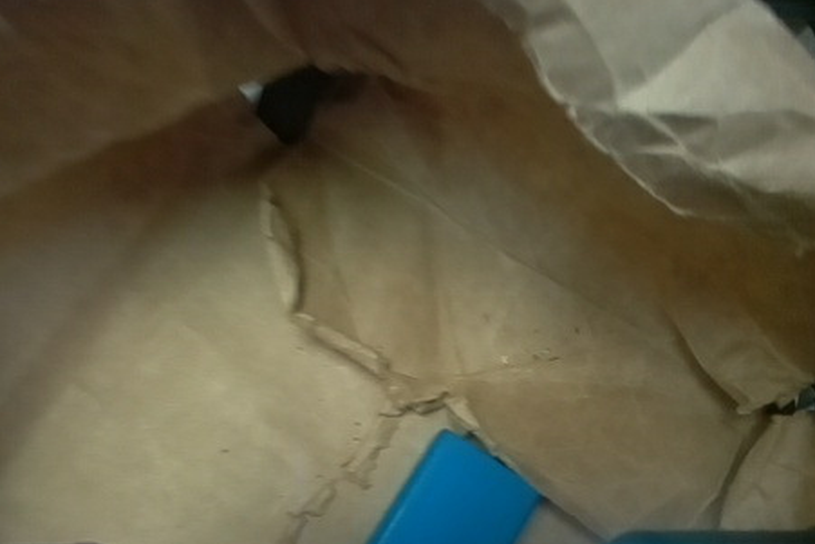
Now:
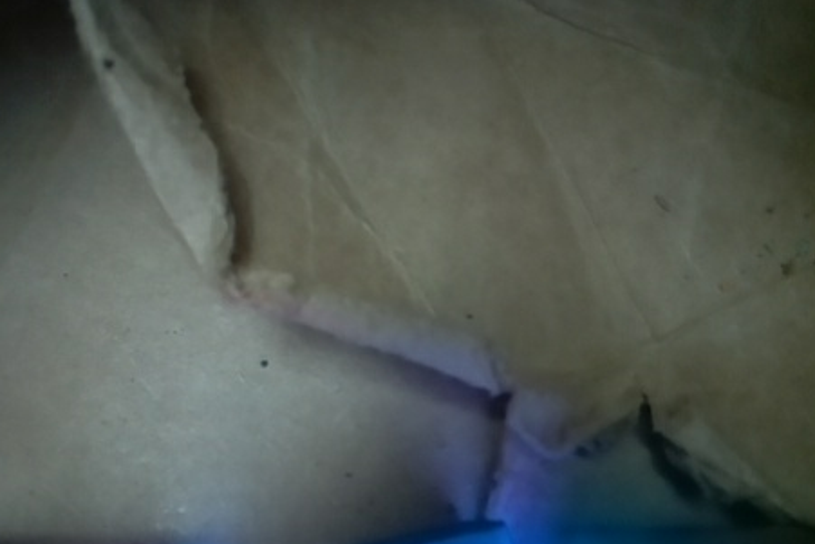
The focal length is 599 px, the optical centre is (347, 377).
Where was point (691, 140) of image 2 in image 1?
[506, 293]
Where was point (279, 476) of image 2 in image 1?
[291, 392]
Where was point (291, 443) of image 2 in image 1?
[299, 381]
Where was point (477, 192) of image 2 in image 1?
[399, 298]
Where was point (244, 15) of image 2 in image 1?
[321, 204]
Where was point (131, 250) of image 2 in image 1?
[254, 290]
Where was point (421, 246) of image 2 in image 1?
[369, 315]
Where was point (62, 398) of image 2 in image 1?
[214, 343]
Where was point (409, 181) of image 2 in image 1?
[371, 288]
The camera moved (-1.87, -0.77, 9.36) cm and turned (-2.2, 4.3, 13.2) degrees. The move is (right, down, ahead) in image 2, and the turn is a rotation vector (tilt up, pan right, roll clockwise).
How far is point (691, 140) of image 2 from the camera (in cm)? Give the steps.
Match in image 1: (506, 293)
Lens distortion: too large to triangulate
Depth by eye ~ 7.2 cm
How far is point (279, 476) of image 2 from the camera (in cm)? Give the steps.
Match in image 1: (291, 392)
Lens distortion: small
With the camera's turn undone = (291, 392) rotated by (2.2, -4.3, -13.2) degrees = (248, 387)
Shift in y = 387 - 476 = -89 px
Pixels from centre = 387 - 377 = 10 px
Depth = (focal length * move down - pixels from centre * move ahead) / shift = (599 * (-0.77) - 10 * 9.36) / (-89) = (-461.23 - 93.6) / (-89) = -554.83 / (-89) = 6.2 cm
